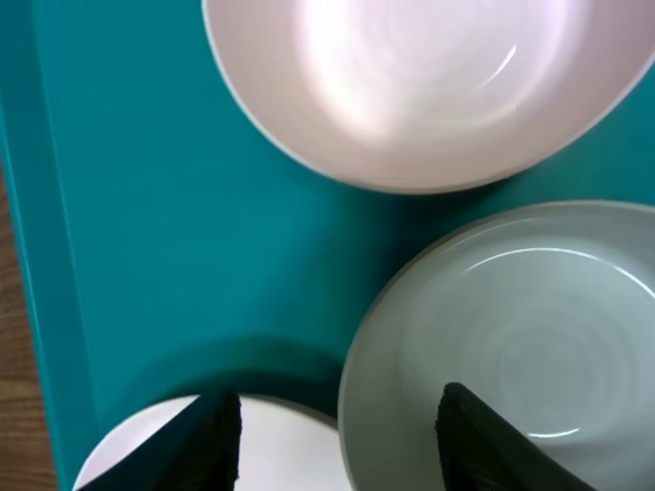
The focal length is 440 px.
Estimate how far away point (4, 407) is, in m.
0.232
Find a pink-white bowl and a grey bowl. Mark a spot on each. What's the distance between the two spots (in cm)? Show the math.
Pink-white bowl: pixel (423, 82), depth ~ 15.2 cm
Grey bowl: pixel (560, 340), depth ~ 14.7 cm
Difference across the image ~ 9.8 cm
Depth difference = 15.2 - 14.7 = 0.5 cm
Distance = sqrt(difference across the image**2 + depth difference**2) = sqrt(9.8**2 + 0.5**2) = 9.8 cm
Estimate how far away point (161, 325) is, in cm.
19.9
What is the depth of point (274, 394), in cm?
18.7
